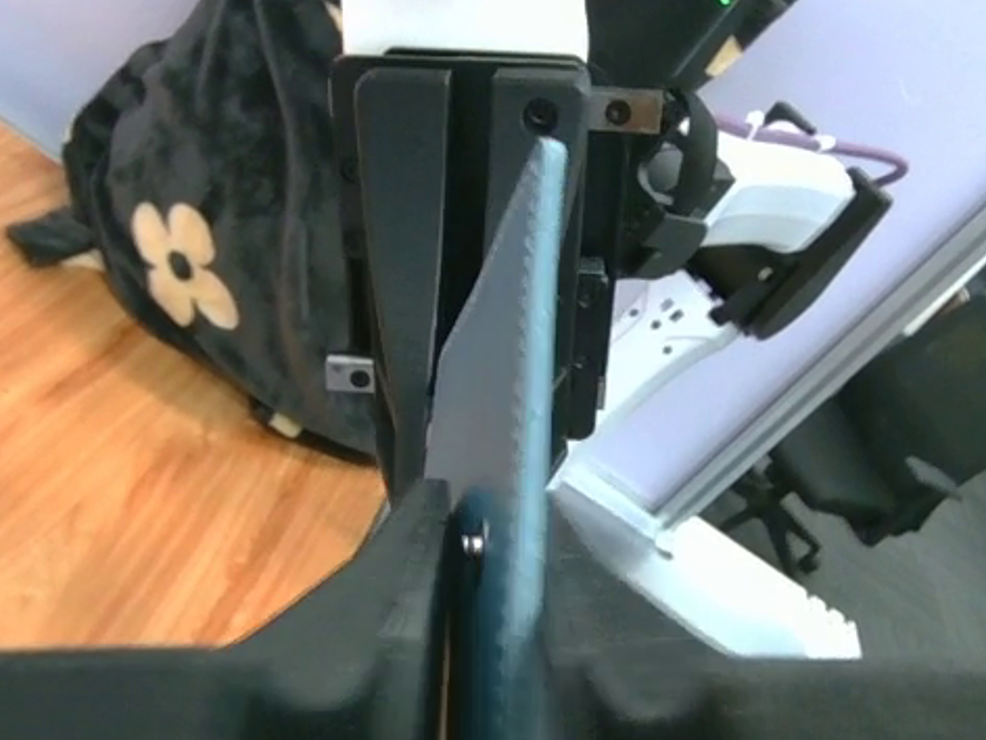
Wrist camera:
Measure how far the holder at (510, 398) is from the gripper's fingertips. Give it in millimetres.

32

